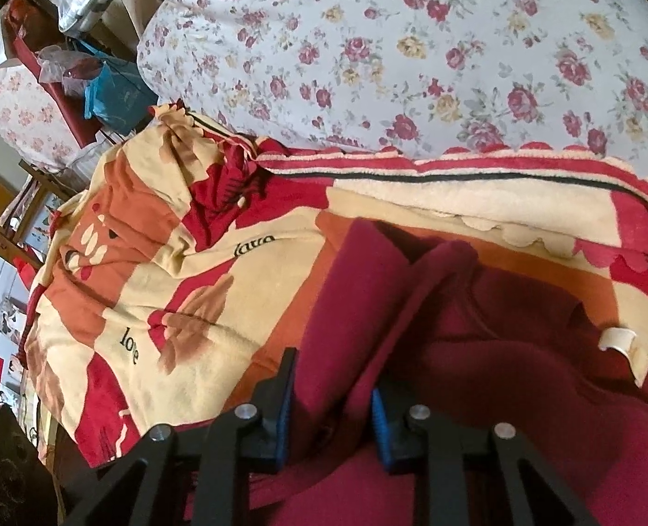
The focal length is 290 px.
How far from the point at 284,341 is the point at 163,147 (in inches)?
14.32

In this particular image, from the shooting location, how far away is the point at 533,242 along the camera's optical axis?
0.17 metres

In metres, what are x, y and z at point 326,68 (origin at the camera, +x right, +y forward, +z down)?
(0.002, 0.247, -0.205)

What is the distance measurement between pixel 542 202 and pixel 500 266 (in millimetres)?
66

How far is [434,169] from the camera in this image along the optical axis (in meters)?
0.22

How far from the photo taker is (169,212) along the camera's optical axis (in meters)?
0.35

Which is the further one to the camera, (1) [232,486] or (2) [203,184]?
(2) [203,184]

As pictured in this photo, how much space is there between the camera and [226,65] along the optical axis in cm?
32.4

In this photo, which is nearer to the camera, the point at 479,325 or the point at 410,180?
the point at 479,325

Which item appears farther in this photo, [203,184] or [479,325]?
[203,184]

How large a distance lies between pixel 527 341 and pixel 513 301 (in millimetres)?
27

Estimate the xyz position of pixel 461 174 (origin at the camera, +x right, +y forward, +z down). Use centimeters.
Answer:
(11.4, 21.1, -7.6)

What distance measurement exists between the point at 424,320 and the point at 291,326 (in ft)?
0.35

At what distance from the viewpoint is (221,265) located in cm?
29.3

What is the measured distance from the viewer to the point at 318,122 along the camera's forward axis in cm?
28.7

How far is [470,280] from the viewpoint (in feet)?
0.49

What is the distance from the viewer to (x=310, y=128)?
0.30 m
